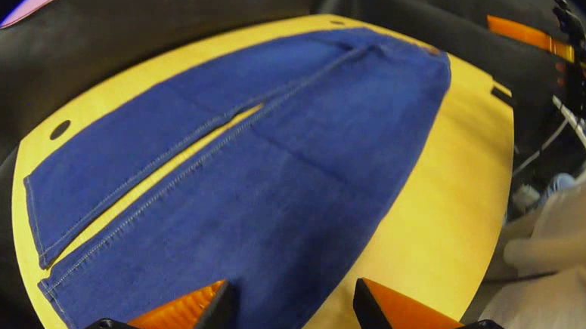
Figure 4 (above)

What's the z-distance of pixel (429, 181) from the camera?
Pixel (429, 181) sits 22.5 cm from the camera.

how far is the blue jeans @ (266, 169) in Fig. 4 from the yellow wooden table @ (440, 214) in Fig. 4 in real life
The distance separating the yellow wooden table @ (440, 214) in Fig. 4 and the blue jeans @ (266, 169) in Fig. 4 is roughly 17.7 cm.

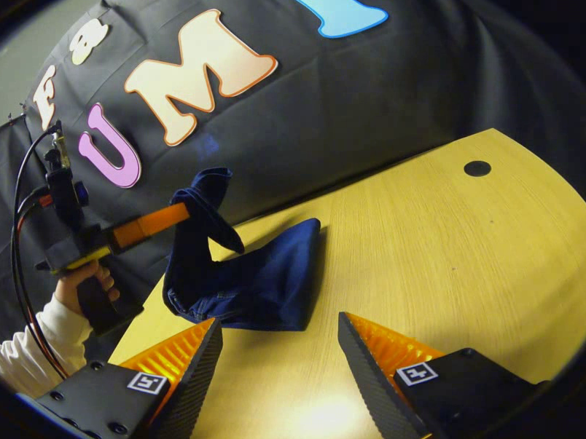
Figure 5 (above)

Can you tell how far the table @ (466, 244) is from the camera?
The camera's distance to the table @ (466, 244) comes out to 25.9 cm.

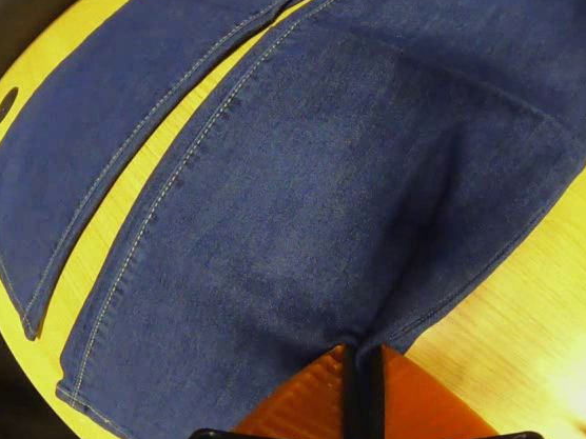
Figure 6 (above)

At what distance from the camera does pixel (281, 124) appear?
From where the picture was taken, pixel (281, 124) is about 17.4 cm away.

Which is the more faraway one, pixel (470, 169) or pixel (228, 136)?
Out of pixel (470, 169) and pixel (228, 136), the one further from the camera is pixel (228, 136).

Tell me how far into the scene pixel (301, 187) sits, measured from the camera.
In this image, the depth of pixel (301, 187) is roughly 16.3 cm.

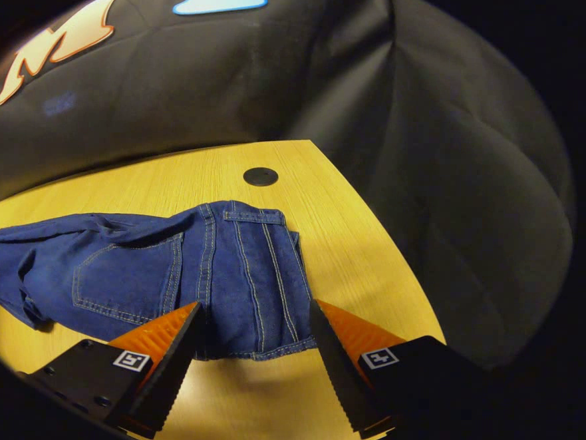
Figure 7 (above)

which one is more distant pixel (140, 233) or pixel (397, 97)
Out of pixel (140, 233) and pixel (397, 97), the one further from the camera is pixel (397, 97).

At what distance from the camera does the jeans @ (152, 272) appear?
The jeans @ (152, 272) have a depth from the camera of 16.9 cm.

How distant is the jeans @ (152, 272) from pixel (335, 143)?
The distance separating pixel (335, 143) and the jeans @ (152, 272) is roughly 53.4 cm.

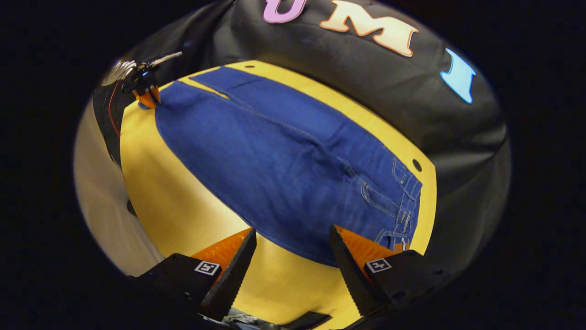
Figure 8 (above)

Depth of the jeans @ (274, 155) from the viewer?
From the lens, the jeans @ (274, 155) are about 26.5 cm away.

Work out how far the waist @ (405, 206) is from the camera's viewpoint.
The waist @ (405, 206) is at a depth of 27.5 cm.

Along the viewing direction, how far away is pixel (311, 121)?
Pixel (311, 121) sits 35.1 cm from the camera.

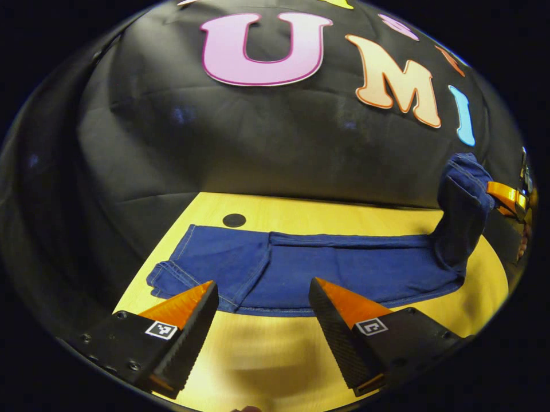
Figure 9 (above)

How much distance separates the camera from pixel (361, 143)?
Pixel (361, 143) lies at roughly 39.2 cm from the camera.

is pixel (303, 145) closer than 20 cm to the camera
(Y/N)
N

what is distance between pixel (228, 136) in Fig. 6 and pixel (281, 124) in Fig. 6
Pixel (228, 136) in Fig. 6 and pixel (281, 124) in Fig. 6 are 3.2 cm apart.

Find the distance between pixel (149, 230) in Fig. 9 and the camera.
The estimated depth of pixel (149, 230) in Fig. 9 from the camera is 51.3 cm.

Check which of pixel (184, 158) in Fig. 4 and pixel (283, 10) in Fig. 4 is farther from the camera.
As for pixel (184, 158) in Fig. 4 and pixel (283, 10) in Fig. 4, the farther away is pixel (283, 10) in Fig. 4.

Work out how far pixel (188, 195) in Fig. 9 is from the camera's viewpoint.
The depth of pixel (188, 195) in Fig. 9 is 49.6 cm.

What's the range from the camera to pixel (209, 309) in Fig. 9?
Seen from the camera, pixel (209, 309) in Fig. 9 lies at a depth of 10.7 cm.

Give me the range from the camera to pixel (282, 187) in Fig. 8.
From the lens, pixel (282, 187) in Fig. 8 is about 23.2 cm away.

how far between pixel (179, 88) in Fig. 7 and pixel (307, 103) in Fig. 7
Straight-line distance, pixel (179, 88) in Fig. 7 to pixel (307, 103) in Fig. 7: 27.6 cm.

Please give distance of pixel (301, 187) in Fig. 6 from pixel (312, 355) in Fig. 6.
The 3D distance between pixel (301, 187) in Fig. 6 and pixel (312, 355) in Fig. 6 comes to 9.1 cm.

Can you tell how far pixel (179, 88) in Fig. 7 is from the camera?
In camera coordinates, pixel (179, 88) in Fig. 7 has a depth of 28.5 cm.

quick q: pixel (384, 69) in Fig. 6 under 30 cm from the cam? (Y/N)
Y

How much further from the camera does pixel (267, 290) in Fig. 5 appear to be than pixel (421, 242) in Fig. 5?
The depth of pixel (267, 290) in Fig. 5 exceeds that of pixel (421, 242) in Fig. 5 by 5.9 cm.

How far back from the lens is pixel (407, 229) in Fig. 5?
The camera's distance to pixel (407, 229) in Fig. 5 comes out to 35.1 cm.

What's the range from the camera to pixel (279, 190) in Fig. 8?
From where the picture was taken, pixel (279, 190) in Fig. 8 is about 22.9 cm away.

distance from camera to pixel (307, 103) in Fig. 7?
The estimated depth of pixel (307, 103) in Fig. 7 from the camera is 42.0 cm.

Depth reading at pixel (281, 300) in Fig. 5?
The distance between the lens and pixel (281, 300) in Fig. 5 is 34.7 cm.

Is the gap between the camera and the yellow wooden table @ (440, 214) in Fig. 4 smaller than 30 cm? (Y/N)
Y

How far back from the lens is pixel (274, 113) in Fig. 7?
Seen from the camera, pixel (274, 113) in Fig. 7 lies at a depth of 41.1 cm.

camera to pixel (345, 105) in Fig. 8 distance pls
Pixel (345, 105) in Fig. 8 lies at roughly 48.8 cm from the camera.

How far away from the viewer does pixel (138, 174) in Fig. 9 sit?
From the lens, pixel (138, 174) in Fig. 9 is about 42.2 cm away.

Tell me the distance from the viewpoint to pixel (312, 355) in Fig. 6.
Seen from the camera, pixel (312, 355) in Fig. 6 lies at a depth of 14.5 cm.

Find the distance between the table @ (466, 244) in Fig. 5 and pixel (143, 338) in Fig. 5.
Pixel (143, 338) in Fig. 5 lies at a distance from the table @ (466, 244) in Fig. 5 of about 71.7 cm.

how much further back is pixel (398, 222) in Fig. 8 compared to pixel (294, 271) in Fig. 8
The front-to-back separation from pixel (294, 271) in Fig. 8 back to pixel (398, 222) in Fig. 8 is 7.8 cm.

